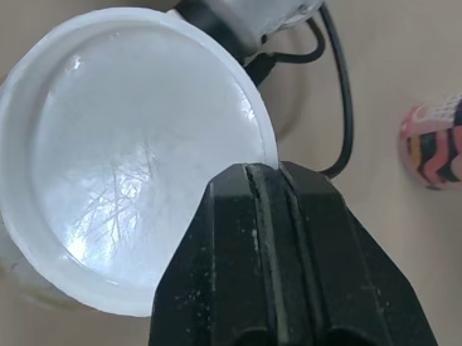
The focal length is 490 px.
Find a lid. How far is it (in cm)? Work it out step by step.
Location: (126, 108)
Edges: (25, 255), (212, 39)
Size in pixels = sqrt((212 - 25)^2 + (255 - 39)^2) = 286 px
True size: about 6.3 cm
Depth = focal length * true size / size in pixels = 490 * 6.3 / 286 = 10.8 cm
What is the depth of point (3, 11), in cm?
26.7
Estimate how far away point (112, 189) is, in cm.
11.6
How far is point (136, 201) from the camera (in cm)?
11.6
